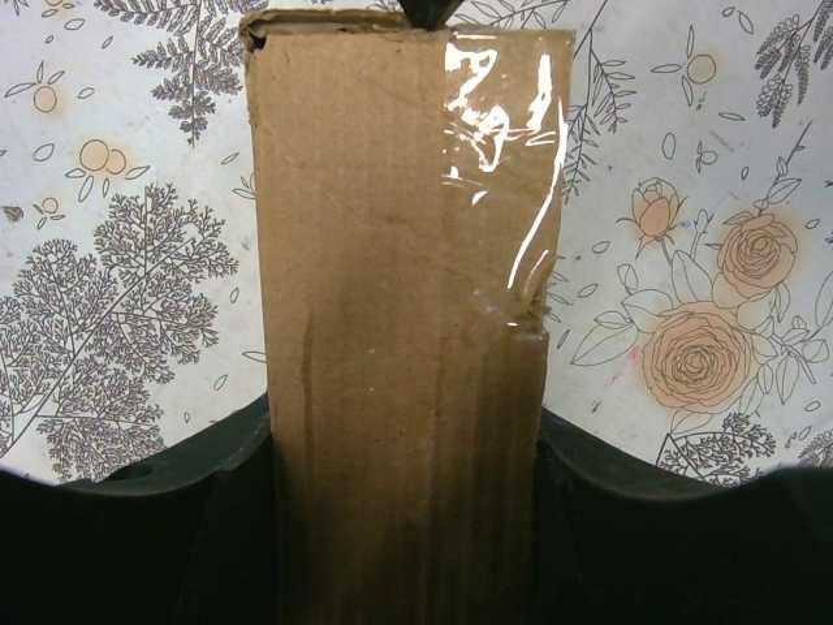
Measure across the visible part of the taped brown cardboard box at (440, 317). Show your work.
True size ≈ 4.7 cm
Opposite edges: (264, 317), (542, 317)
Size in the image = 542 − 264 = 278 px
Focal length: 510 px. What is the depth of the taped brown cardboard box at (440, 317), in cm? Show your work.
Distance from the camera = focal length × true size / size in the image = 510 × 4.7 / 278 = 8.6 cm
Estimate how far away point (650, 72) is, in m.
0.165
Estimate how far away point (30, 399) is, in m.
0.191
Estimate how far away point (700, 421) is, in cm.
18.5
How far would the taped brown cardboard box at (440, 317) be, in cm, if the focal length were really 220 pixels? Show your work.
Distance from the camera = focal length × true size / size in the image = 220 × 4.7 / 278 = 3.7 cm
